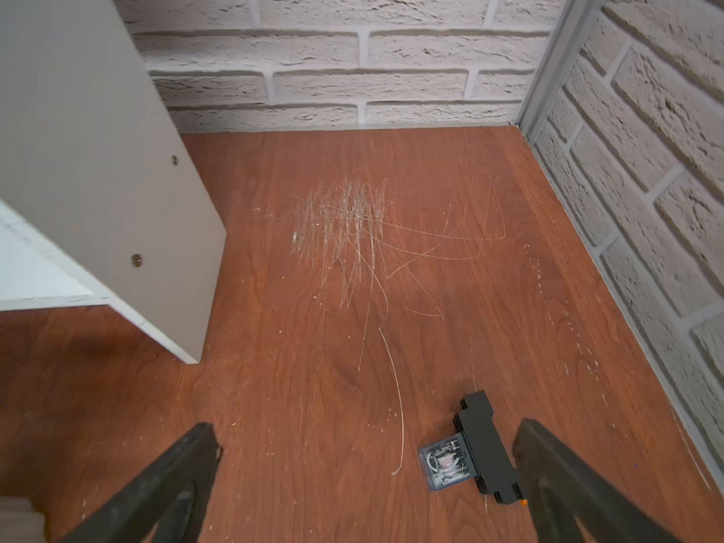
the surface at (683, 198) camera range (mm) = 286
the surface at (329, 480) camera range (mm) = 236
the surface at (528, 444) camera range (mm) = 86
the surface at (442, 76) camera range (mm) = 459
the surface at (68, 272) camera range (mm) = 165
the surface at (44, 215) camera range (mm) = 146
